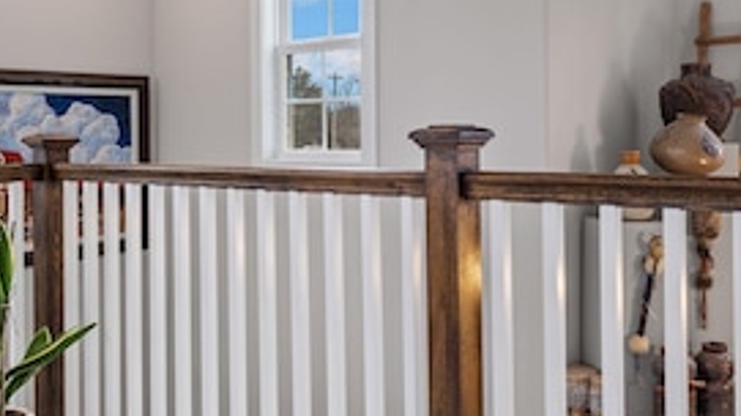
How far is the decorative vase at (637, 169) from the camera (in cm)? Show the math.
Endpoints: (627, 149), (639, 223)
Actual span: about 30.1 cm
Apparent span = sqrt((639 - 627)^2 + (223 - 149)^2) = 75 px
Focal length: about 840 px
Depth = focal length * actual span / apparent span = 840 * 30.1 / 75 = 337.1 cm
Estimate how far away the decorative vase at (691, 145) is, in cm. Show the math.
Endpoints: (649, 146), (723, 146)
Actual span: about 29.9 cm
Apparent span = 723 - 649 = 74 px
Depth = focal length * actual span / apparent span = 840 * 29.9 / 74 = 339.4 cm
